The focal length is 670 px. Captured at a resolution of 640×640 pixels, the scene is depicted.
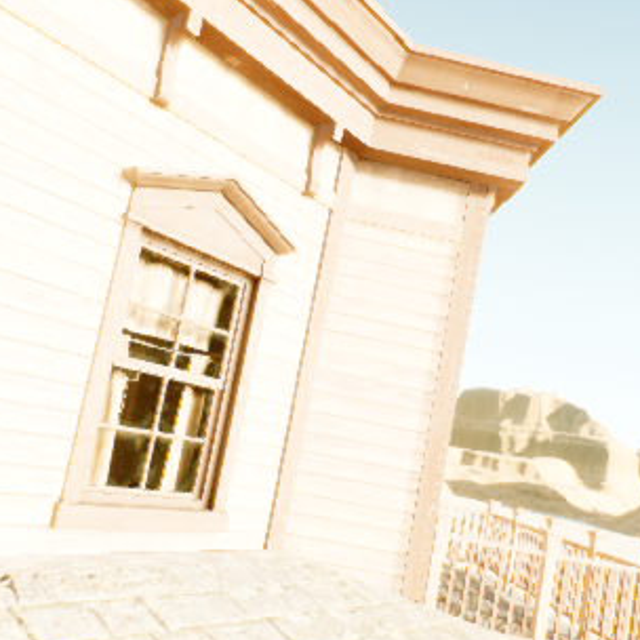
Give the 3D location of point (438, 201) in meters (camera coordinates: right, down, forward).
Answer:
(1.00, -0.97, 5.68)

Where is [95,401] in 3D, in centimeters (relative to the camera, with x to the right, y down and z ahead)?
(-130, 48, 390)

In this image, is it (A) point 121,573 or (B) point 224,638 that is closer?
(B) point 224,638

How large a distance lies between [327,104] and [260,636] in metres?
3.66

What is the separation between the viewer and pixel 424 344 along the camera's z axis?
5469 millimetres

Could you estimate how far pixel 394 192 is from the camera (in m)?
5.66

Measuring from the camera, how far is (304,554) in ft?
16.8

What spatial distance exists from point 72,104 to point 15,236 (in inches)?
32.3

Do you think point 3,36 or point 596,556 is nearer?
point 3,36

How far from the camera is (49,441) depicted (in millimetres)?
3727

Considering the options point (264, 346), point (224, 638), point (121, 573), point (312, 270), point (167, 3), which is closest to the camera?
point (224, 638)

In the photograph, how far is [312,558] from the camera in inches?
201

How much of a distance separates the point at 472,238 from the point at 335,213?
1.16 metres

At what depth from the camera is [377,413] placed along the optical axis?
17.5 ft

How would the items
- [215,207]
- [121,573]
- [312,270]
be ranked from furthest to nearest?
[312,270] → [215,207] → [121,573]

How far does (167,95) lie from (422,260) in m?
2.41

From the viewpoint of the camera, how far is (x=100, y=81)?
12.9 ft

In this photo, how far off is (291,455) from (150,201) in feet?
7.14

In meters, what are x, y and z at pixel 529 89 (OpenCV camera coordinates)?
(1.63, -1.77, 5.35)

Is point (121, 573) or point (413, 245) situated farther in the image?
point (413, 245)

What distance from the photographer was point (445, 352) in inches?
214

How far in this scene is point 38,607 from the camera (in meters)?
3.18

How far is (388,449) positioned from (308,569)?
3.65 feet
